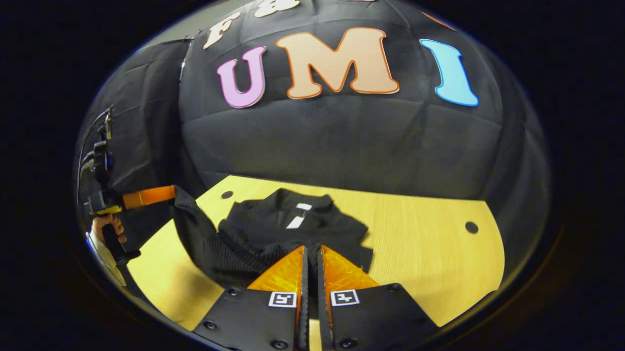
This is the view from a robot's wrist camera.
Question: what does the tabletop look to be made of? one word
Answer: Wood

Question: How far back from the lens is the wooden table at [431, 251]? Measure in cm. Answer in JSON.
Answer: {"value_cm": 26.2}

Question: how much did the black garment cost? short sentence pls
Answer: I can't tell its price from the photo.

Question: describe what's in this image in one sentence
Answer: A fisheye view past a gripper's black and orange fingers shows a dark garment lying on a light tabletop, with a black cloth backdrop carrying big colorful letters behind it and another orange-tipped device at the left.

Question: whether point [306, 315] is farther from the viewer than point [398, 236]
Answer in JSON.
Answer: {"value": false}

